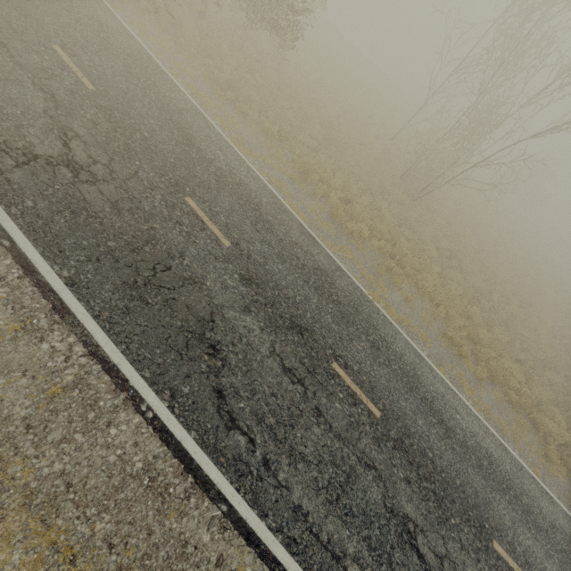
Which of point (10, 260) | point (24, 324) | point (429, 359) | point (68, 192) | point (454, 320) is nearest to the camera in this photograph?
point (24, 324)

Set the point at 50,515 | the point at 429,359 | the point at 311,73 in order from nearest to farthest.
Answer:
1. the point at 50,515
2. the point at 429,359
3. the point at 311,73

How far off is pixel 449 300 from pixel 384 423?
8.29 metres

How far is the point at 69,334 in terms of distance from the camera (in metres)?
4.86

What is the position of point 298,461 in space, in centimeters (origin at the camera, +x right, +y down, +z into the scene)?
(25, 346, 560)

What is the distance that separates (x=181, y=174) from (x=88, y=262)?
3800 mm

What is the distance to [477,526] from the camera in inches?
278

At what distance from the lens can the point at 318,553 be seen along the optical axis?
4988mm

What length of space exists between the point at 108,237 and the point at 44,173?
6.20ft

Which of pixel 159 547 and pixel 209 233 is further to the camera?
pixel 209 233

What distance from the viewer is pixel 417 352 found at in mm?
9781

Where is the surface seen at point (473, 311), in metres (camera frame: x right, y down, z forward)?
(9.13, 1.28, 13.88)

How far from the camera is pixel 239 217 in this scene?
8414 mm

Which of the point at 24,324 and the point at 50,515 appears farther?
the point at 24,324

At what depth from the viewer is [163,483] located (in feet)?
14.8

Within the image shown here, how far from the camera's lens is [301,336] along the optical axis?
7242 mm

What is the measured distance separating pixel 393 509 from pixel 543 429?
9.74 meters

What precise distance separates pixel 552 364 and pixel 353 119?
20.6 metres

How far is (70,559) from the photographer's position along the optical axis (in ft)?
12.0

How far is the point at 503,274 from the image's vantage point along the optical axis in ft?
67.9

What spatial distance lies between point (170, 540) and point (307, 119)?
17.3 m

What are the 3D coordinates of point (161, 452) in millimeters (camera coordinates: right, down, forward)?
(-2029, 2747, 4688)

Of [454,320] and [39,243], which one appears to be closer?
[39,243]
